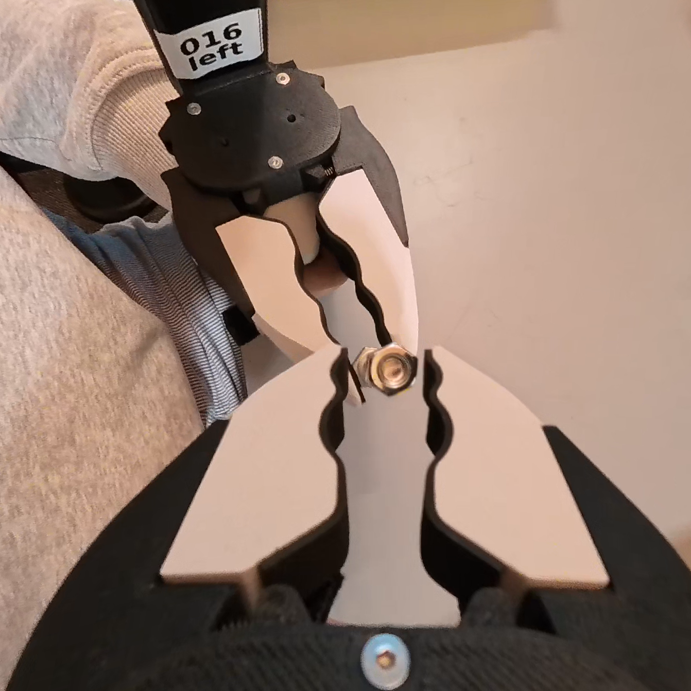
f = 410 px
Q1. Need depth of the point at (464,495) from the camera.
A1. It's about 74 millimeters away.

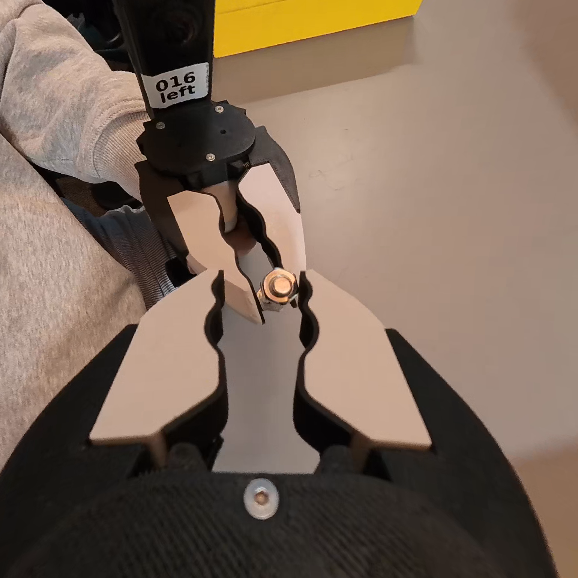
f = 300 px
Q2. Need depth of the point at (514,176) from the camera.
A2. It's about 341 millimeters away.

